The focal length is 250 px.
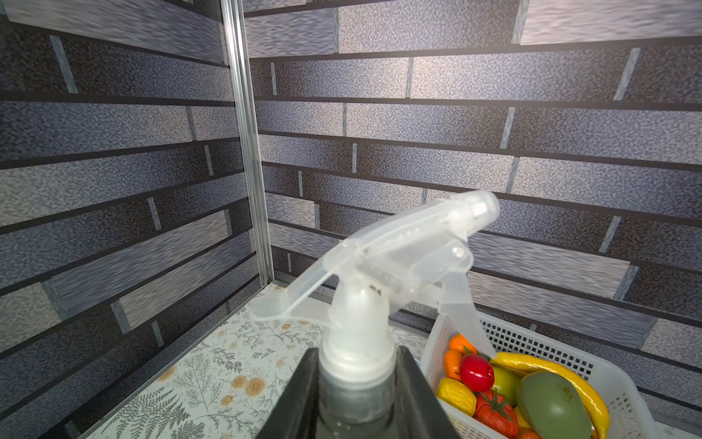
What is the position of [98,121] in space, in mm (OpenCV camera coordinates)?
(-446, -162, 426)

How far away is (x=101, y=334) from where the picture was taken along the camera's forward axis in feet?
1.576

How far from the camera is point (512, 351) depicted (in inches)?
22.37

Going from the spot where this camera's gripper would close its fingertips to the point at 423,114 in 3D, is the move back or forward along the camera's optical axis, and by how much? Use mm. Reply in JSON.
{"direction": "forward", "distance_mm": 442}

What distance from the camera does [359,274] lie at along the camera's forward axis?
0.254 ft

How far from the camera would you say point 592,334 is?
1.772 feet

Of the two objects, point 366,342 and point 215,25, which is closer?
point 366,342

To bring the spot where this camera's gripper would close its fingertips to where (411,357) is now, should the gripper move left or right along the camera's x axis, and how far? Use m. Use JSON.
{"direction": "right", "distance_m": 0.020}

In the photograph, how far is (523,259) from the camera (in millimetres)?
551

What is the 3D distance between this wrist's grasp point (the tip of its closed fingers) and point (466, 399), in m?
0.486

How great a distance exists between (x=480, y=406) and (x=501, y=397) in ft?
0.155

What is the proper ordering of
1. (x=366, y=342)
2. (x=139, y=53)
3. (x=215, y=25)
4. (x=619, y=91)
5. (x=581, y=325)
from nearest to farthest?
(x=366, y=342) < (x=619, y=91) < (x=139, y=53) < (x=581, y=325) < (x=215, y=25)

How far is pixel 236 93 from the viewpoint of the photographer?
2.161ft

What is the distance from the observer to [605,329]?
20.73 inches

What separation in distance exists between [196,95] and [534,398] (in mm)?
876

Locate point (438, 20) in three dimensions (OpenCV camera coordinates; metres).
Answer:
(0.163, -0.363, 0.475)

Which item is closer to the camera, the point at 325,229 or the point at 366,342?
the point at 366,342

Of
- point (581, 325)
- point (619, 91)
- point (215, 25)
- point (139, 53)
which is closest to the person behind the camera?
point (619, 91)

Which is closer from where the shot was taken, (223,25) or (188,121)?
(188,121)

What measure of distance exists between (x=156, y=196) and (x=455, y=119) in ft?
2.154

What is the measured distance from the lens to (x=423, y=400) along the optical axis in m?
0.069

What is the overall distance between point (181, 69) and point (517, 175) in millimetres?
744

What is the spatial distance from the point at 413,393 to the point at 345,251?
4.3cm

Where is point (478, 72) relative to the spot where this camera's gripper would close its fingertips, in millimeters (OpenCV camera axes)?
(239, -321, 381)

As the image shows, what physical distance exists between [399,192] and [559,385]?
443 mm

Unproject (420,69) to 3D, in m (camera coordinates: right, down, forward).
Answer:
(0.137, -0.296, 0.512)

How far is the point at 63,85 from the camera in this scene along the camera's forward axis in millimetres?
383
